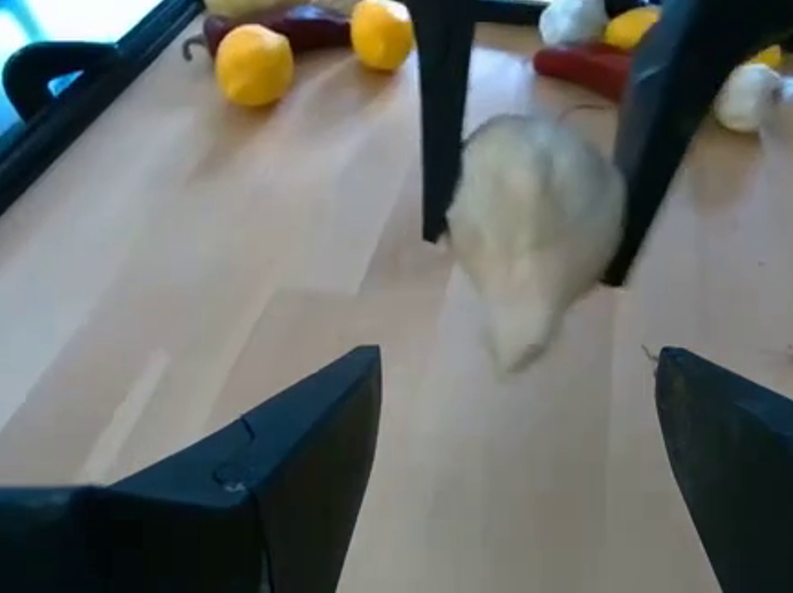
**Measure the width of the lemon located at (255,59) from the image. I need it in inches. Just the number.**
2.1

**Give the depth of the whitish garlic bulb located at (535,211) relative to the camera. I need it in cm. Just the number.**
12.3

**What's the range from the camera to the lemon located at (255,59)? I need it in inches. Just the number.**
16.5

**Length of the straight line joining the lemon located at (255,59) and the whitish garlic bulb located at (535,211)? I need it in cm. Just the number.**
36.6

